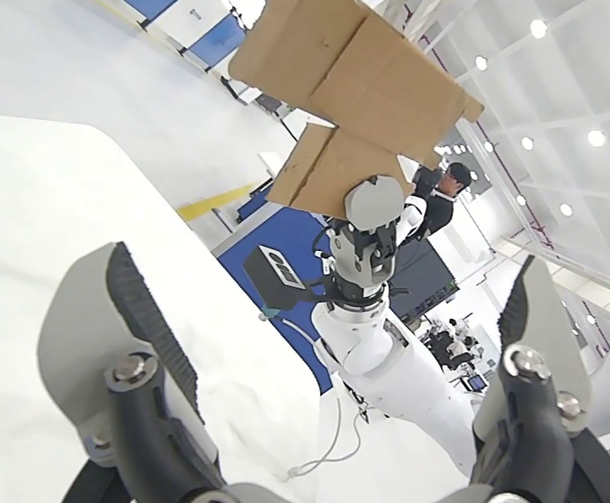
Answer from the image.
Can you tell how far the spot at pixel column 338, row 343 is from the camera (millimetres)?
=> 498 millimetres
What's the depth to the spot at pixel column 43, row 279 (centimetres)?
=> 39.4 centimetres
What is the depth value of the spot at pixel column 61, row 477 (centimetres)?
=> 28.9 centimetres
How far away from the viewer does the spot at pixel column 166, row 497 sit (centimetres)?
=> 6.8 centimetres
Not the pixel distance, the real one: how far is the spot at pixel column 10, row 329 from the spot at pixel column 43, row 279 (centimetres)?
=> 7.1 centimetres
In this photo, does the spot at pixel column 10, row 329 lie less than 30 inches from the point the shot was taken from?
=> Yes
